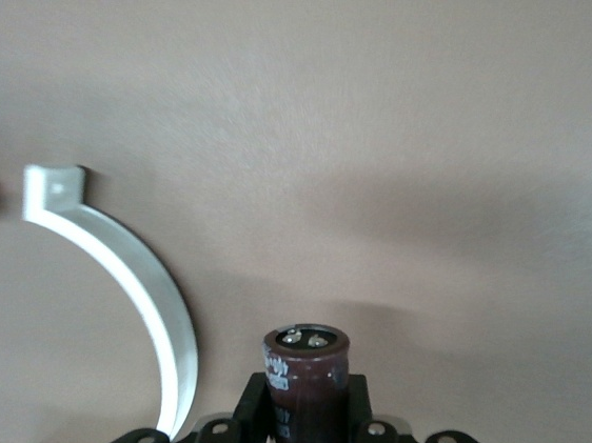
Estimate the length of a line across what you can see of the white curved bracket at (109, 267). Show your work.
True size ≈ 13.0 cm
Endpoints: (46, 167), (193, 398)
Size in pixels = sqrt((193 - 46)^2 + (398 - 167)^2) = 274 px
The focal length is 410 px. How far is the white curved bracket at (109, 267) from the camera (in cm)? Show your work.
Distance = focal length * true size / size in pixels = 410 * 13.0 / 274 = 19.5 cm
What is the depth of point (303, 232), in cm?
19.3
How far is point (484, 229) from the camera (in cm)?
18.3
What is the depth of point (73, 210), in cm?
19.2
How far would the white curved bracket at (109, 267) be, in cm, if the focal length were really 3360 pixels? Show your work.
Distance = focal length * true size / size in pixels = 3360 * 13.0 / 274 = 159.4 cm
